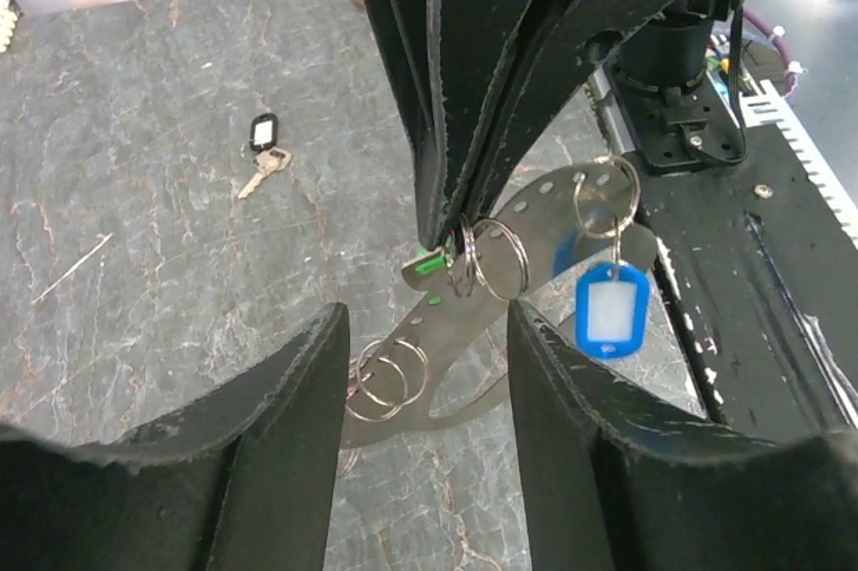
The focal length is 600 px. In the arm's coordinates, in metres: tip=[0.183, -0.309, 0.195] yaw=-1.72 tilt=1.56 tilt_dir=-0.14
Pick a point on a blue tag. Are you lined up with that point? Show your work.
Blue tag: at (609, 297)
Going straight down, the gripper lands at: (491, 512)
Gap right in the picture: about 0.051 m
Gap up in the picture: about 0.022 m
Picture right, in the arm's axes = (cos(yaw), sin(yaw)) = (cos(-1.72), sin(-1.72)) = (-0.149, -0.989)
Picture up, in the arm's axes = (-sin(yaw), cos(yaw)) = (0.989, -0.149)
Move = gap right * picture right + gap up * picture up = 0.051 * (-0.149, -0.989) + 0.022 * (0.989, -0.149) = (0.014, -0.054) m
New position = tip + move = (0.183, -0.309) + (0.014, -0.054) = (0.197, -0.363) m
Distance to move = sqrt(0.014^2 + (-0.054)^2) = 0.056 m
Lined up (within 0.02 m)? 0.056 >= 0.02, so no
